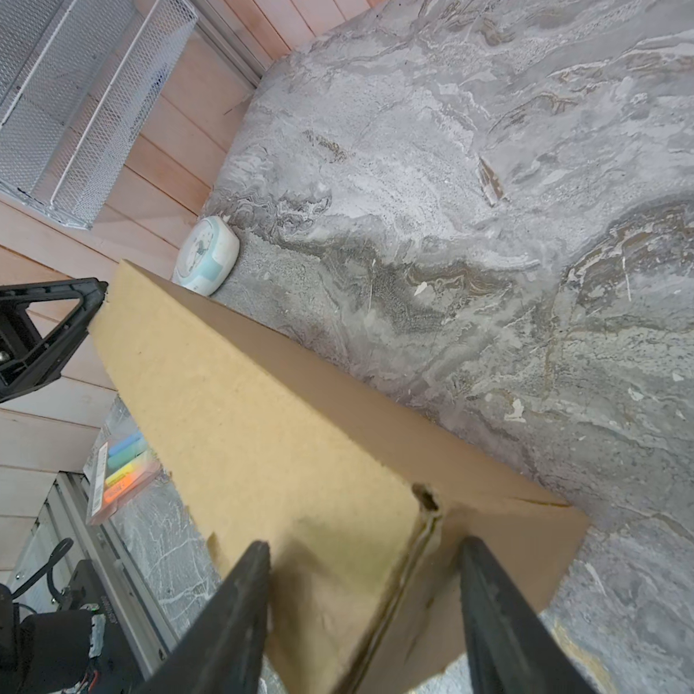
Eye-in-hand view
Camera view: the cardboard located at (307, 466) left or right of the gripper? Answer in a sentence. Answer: Relative to the end effector, the cardboard located at (307, 466) falls on the left.
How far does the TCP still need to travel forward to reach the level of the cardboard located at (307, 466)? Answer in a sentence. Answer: Along where the gripper points, the separation between its tips and the cardboard located at (307, 466) is 1.5 centimeters.
